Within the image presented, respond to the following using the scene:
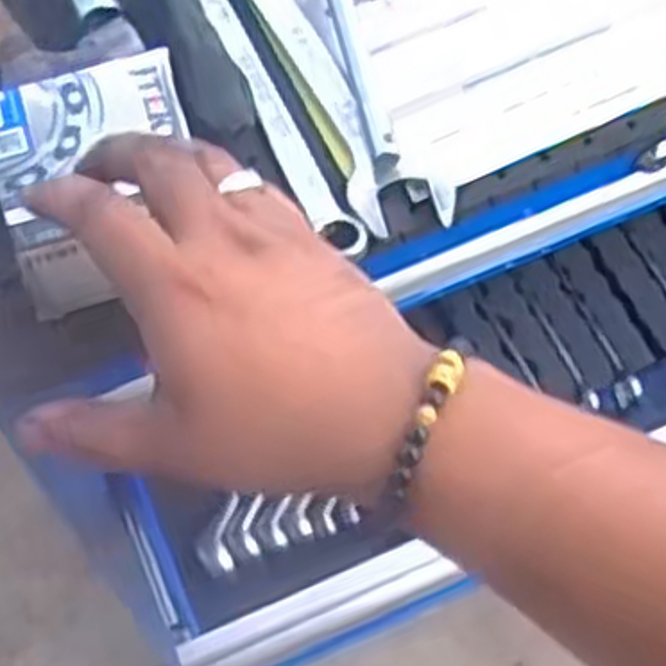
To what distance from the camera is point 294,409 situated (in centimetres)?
38.1

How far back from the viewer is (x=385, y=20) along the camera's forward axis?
598mm

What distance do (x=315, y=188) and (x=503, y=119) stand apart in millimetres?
94

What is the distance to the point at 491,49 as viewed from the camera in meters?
0.585

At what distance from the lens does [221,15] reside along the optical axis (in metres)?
0.604

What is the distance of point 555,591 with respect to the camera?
37.8 cm

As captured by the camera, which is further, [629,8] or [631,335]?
[631,335]

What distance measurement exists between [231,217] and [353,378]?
0.238ft

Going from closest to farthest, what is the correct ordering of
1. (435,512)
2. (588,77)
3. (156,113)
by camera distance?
(435,512) → (156,113) → (588,77)

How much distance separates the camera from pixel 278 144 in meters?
0.567

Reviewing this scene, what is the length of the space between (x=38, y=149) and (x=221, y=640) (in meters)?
0.250

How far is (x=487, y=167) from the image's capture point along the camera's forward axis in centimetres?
55.4

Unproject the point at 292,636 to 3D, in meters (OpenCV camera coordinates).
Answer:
(-0.020, 0.145, 0.598)

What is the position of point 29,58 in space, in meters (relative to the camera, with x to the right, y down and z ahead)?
(-0.144, -0.131, 0.571)

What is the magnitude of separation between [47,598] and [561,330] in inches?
38.79

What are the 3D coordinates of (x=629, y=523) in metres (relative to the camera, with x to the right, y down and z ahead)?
(0.088, 0.056, 0.372)

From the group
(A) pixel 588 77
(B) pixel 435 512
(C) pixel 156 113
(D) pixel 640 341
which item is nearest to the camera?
(B) pixel 435 512

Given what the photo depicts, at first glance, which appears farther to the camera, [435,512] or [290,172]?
[290,172]

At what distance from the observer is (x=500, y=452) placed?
0.376 m

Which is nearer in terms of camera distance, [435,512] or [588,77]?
[435,512]

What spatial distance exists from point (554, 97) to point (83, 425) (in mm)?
282

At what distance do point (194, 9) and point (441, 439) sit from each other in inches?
11.88

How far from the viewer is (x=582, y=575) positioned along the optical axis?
375mm
